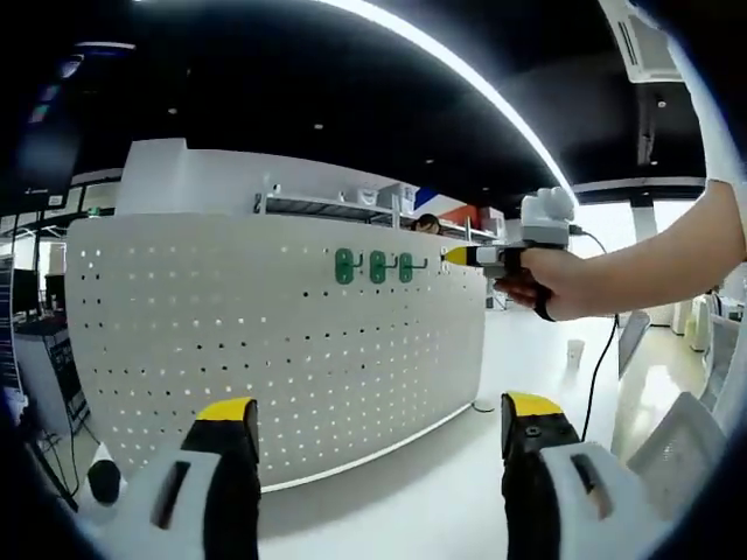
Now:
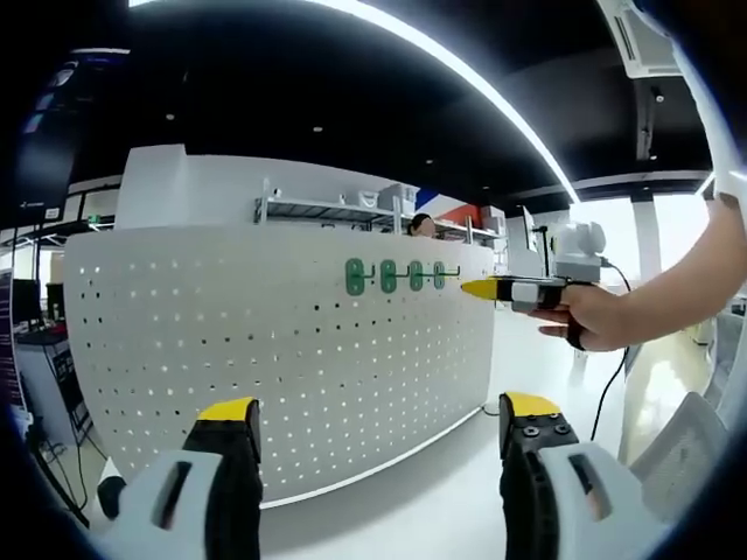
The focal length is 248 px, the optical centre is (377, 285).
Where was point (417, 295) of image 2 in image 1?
[406, 287]
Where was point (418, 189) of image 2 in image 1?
[417, 189]
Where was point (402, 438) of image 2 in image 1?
[389, 429]
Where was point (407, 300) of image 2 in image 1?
[396, 291]
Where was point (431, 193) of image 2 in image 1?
[430, 192]
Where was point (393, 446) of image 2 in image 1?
[381, 437]
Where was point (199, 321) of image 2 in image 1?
[194, 303]
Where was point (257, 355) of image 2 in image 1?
[249, 339]
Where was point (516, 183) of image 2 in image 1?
[516, 185]
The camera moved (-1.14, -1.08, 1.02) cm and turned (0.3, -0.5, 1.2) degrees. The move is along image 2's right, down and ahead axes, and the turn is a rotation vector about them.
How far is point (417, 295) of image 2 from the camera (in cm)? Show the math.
Match in image 1: (406, 287)
Lens distortion: small
Without the rotation = (406, 287) rotated by (-0.3, 0.5, -1.2) degrees = (408, 288)
Shift in x = 408 − 417 = -9 px, too small to triangulate
Estimated depth ≈ 36.1 cm
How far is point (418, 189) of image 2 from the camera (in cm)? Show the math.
Match in image 1: (417, 189)
Lens distortion: small
Without the rotation = (417, 189) rotated by (-0.3, 0.5, -1.2) degrees = (417, 190)
Shift in x = 417 − 418 = -1 px, too small to triangulate
Estimated depth ≈ 391.6 cm
